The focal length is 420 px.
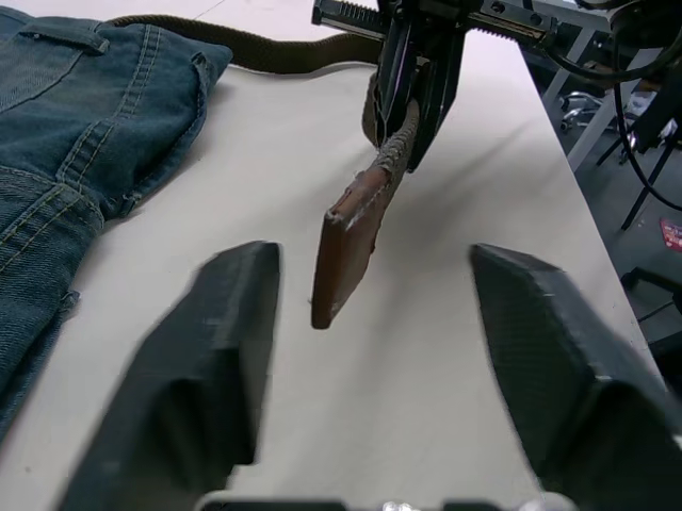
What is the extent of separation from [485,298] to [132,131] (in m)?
0.230

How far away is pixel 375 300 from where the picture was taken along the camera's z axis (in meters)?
0.212

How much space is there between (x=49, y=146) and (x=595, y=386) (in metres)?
0.254

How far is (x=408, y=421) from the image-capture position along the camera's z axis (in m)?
0.170

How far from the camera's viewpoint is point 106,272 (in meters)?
0.200

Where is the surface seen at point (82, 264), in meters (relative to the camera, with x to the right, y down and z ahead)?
(-0.123, 0.005, 0.201)

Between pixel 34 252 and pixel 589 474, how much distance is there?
0.209 meters

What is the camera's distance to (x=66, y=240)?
191 mm

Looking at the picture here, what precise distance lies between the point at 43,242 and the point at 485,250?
0.612 ft

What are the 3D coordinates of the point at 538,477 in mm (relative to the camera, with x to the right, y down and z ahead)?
(33, 37, 69)

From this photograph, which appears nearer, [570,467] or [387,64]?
[570,467]

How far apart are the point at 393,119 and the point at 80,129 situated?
6.84 inches

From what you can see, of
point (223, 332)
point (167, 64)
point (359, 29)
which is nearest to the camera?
point (223, 332)

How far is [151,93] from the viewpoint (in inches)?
11.14

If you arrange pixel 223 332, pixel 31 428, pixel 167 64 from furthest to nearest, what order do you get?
pixel 167 64 → pixel 31 428 → pixel 223 332

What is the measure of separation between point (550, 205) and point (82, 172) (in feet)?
0.978

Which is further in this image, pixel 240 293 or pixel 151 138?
pixel 151 138

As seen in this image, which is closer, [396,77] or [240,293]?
[240,293]

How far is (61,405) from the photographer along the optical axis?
15.7 cm

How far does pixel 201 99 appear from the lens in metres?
0.293

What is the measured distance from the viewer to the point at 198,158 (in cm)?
27.8

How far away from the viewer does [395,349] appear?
0.634ft

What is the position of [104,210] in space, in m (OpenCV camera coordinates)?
(-0.120, -0.022, 0.215)
